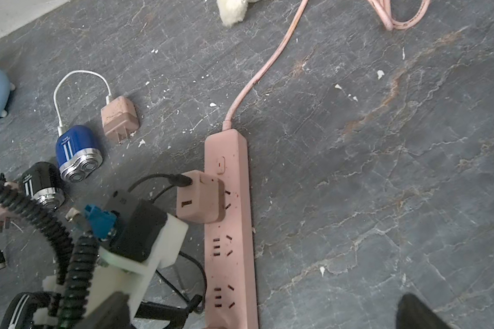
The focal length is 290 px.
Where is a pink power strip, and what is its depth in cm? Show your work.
Pixel: (231, 270)
Endpoints: (205, 266), (254, 263)
Size in the image = √((254 − 205)² + (266 − 263)²) = 49 px
Real size ≈ 4.9 cm
Depth = focal length × real size ÷ size in the image = 290 × 4.9 ÷ 49 = 29.0 cm
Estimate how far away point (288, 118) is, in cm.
35.1
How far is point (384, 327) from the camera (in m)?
0.257
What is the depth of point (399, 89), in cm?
32.6
